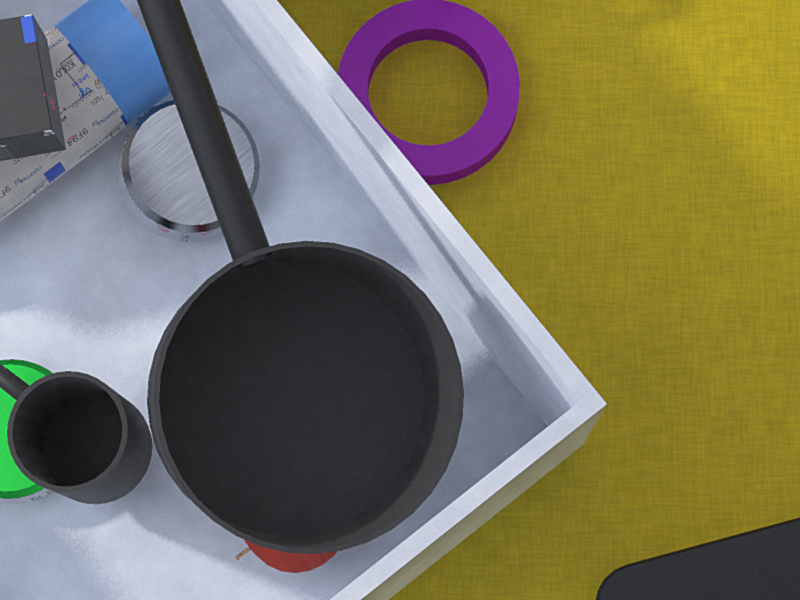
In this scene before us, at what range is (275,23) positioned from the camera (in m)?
1.291

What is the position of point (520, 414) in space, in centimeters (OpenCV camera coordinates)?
(7.4, 7.1, 141.6)

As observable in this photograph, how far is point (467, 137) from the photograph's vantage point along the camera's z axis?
1429 mm

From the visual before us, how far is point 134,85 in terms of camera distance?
4.570ft

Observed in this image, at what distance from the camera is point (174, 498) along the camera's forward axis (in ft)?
4.616

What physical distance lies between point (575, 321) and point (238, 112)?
9.87 inches

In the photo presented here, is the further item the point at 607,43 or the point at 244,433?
the point at 607,43

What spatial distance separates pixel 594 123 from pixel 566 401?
0.238 meters

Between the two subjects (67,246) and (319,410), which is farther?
(67,246)

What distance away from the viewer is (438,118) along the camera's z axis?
145.6cm

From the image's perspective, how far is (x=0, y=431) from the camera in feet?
4.527

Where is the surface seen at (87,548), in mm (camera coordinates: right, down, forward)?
(-191, 152, 1401)

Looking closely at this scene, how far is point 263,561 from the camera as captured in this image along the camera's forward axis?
1361mm

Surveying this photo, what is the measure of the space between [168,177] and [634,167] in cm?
29.4

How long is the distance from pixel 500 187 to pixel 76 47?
0.913 ft

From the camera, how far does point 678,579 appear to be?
1.390m
